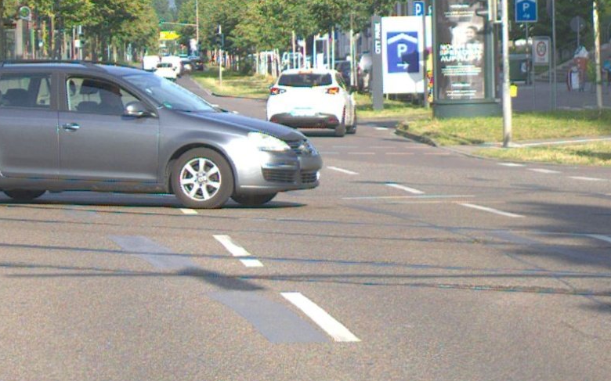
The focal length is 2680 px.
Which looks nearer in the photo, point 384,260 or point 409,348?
point 409,348

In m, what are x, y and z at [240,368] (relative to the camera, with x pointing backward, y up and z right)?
(-12.68, -0.83, -0.31)

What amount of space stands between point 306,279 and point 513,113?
1594 inches

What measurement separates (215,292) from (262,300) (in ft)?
2.35

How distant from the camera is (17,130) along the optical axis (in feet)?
88.9

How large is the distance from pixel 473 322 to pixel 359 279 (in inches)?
115

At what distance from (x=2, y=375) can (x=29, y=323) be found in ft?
7.07

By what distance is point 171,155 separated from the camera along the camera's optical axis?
2653cm

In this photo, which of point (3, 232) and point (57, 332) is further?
point (3, 232)

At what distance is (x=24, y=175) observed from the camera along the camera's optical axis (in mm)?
27117

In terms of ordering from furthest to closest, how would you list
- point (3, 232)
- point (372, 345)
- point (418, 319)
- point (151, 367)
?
point (3, 232), point (418, 319), point (372, 345), point (151, 367)

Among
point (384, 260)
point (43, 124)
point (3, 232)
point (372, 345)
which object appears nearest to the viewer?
point (372, 345)

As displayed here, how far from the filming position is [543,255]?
19661 millimetres

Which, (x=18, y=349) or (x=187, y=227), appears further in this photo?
(x=187, y=227)

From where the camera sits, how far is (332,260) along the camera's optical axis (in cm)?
1941

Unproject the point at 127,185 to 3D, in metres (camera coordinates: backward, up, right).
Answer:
(-26.77, 0.06, -1.78)

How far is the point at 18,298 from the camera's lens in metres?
16.3

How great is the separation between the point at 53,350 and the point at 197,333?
925 mm

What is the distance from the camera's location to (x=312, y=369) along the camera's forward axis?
42.1 feet

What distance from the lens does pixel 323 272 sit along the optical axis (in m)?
18.3

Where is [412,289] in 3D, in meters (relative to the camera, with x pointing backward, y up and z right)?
(-17.05, -0.62, 0.67)

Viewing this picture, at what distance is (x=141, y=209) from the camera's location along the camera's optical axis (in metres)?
26.0

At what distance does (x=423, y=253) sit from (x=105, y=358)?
6.82 metres
